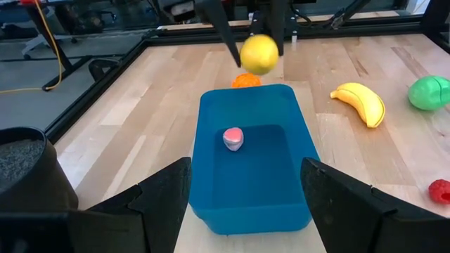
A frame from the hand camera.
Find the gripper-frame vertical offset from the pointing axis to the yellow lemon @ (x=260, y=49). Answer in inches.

up 2.1 in

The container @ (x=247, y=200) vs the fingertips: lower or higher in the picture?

lower

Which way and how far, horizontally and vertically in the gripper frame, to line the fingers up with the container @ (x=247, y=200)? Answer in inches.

right 0.5 in and down 4.4 in

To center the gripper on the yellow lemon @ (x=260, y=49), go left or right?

right

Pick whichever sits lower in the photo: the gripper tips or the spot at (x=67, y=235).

the spot at (x=67, y=235)

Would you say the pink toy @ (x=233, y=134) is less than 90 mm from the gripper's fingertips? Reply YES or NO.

NO

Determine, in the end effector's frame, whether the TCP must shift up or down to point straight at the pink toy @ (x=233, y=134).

down

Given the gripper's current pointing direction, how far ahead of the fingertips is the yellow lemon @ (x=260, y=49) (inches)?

6.0 in

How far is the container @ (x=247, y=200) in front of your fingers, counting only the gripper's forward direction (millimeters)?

123 mm

